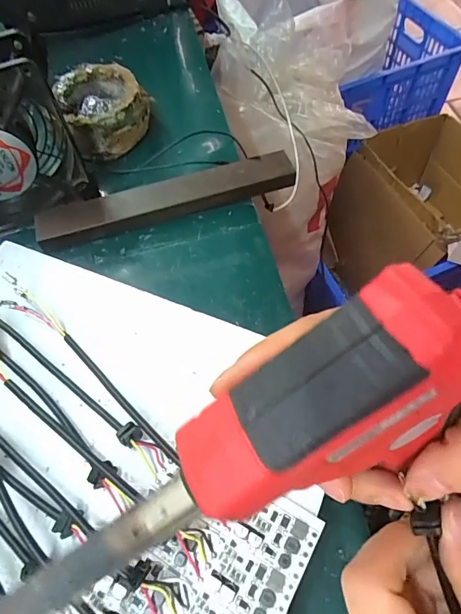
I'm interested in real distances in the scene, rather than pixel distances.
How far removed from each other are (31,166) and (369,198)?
0.79 metres

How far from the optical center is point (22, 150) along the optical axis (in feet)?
0.98

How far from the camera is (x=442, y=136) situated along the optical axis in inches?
41.33

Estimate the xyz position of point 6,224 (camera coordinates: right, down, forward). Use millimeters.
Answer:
(-185, -69, 351)

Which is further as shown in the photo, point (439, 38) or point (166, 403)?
point (439, 38)

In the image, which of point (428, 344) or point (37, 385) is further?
point (37, 385)

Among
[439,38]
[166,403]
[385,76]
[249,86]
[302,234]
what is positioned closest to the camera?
[166,403]

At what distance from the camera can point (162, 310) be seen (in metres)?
0.26

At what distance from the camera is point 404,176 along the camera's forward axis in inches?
46.61

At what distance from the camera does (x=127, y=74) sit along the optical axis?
1.240ft

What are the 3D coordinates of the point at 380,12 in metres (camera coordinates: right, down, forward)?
(0.330, -0.646, 0.930)

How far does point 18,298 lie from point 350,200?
2.657ft

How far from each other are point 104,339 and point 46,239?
11.4 centimetres

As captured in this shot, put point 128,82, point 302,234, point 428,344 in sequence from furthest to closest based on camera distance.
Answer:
point 302,234, point 128,82, point 428,344

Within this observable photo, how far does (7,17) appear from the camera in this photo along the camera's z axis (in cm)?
44.9

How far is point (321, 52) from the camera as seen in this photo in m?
0.68

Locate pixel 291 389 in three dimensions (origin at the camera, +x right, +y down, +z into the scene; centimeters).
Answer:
(1.5, 2.1, 10.6)

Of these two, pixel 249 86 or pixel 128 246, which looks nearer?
pixel 128 246

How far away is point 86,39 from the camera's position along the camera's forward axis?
0.47 m

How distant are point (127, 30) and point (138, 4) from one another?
30 millimetres

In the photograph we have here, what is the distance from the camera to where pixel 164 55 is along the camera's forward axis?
1.485 feet

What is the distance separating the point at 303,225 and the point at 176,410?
0.58 m

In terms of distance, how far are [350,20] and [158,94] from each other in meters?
0.69
